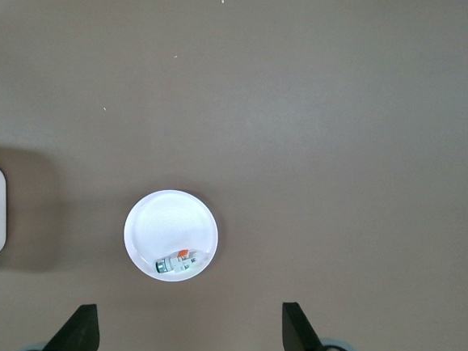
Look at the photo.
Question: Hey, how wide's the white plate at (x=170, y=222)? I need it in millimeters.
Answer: About 183 mm across.

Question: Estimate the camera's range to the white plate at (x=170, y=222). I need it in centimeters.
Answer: Close to 62.1 cm.

